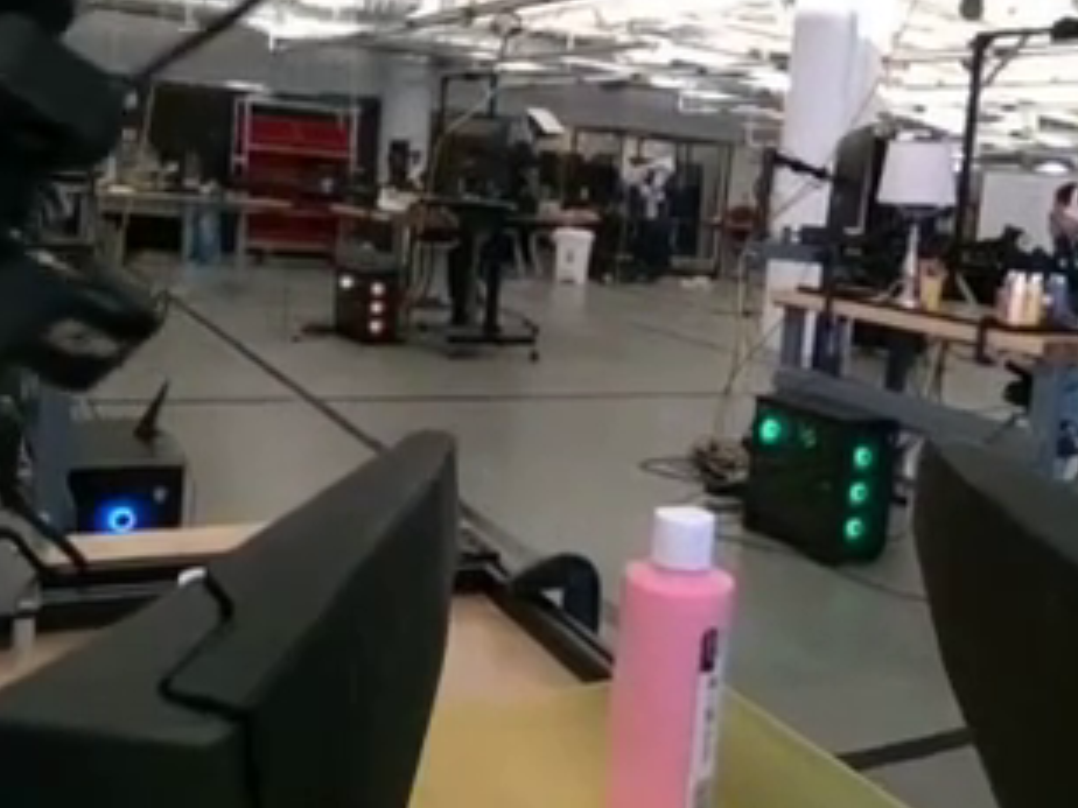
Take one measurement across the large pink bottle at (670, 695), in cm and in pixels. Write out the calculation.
Real size ≈ 4.7 cm
Endpoints: (614, 691), (722, 700)
Size in pixels = sqrt((722 - 614)^2 + (700 - 691)^2) = 108 px
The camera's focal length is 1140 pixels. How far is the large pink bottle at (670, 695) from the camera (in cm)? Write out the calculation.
Distance from the camera = focal length * real size / size in pixels = 1140 * 4.7 / 108 = 49.6 cm
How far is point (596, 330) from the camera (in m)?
6.373
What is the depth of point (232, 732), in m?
0.056
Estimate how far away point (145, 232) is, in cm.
567.1
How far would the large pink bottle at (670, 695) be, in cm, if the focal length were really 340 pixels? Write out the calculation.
Distance from the camera = focal length * real size / size in pixels = 340 * 4.7 / 108 = 14.8 cm
